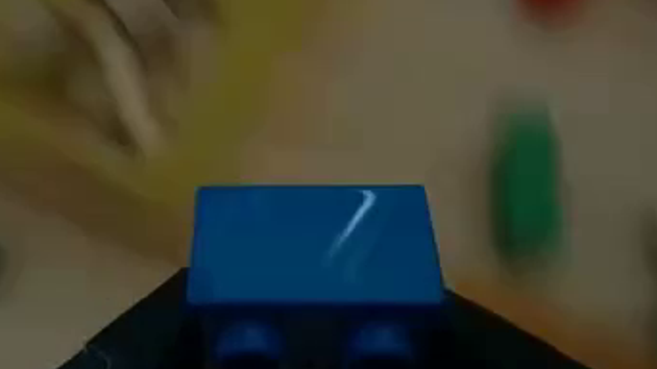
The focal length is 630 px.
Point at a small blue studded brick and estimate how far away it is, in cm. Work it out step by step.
Location: (314, 298)
Opposite edges: (189, 305), (444, 305)
Size in the image = 444 - 189 = 255 px
Real size ≈ 3.3 cm
Distance = focal length * real size / size in the image = 630 * 3.3 / 255 = 8.2 cm
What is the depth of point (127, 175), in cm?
30.7
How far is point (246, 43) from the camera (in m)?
0.360
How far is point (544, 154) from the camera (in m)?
0.268
